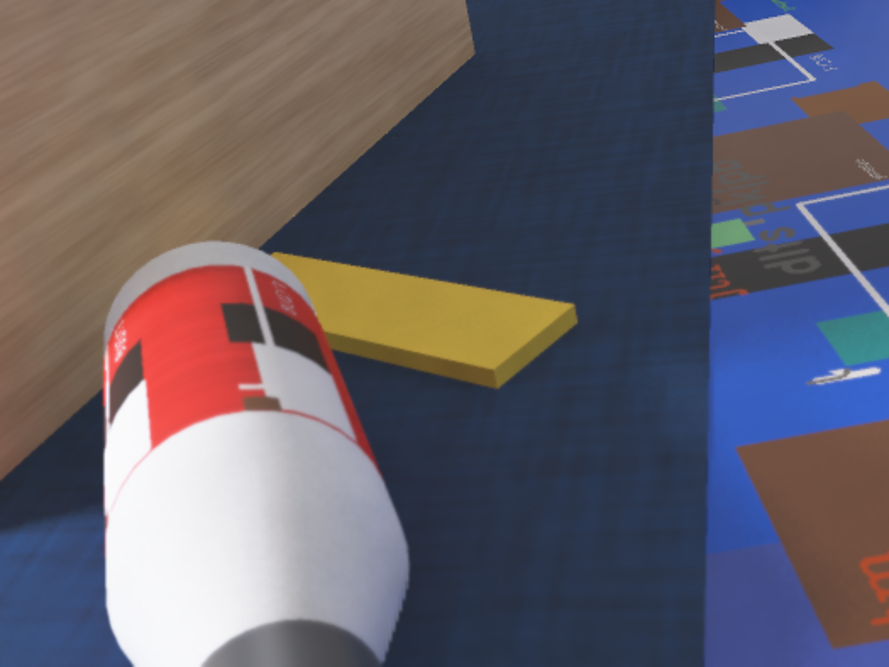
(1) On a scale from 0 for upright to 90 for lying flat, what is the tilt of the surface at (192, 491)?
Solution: 63 degrees
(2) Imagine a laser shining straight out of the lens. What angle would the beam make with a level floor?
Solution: 27 degrees
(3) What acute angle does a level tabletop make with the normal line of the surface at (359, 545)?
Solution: 28 degrees
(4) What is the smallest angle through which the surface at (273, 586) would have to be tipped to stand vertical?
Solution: 65 degrees
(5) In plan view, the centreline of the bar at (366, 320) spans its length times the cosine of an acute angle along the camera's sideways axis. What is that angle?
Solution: 39 degrees
